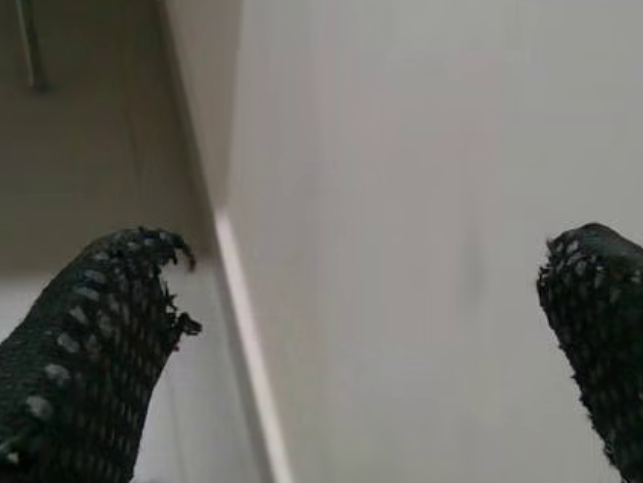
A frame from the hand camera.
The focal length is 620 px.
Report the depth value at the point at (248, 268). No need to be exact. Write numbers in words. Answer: seventy-two centimetres
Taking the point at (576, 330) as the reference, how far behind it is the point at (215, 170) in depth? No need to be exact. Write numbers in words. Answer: sixty-seven centimetres
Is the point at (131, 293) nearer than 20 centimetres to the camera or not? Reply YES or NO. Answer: YES
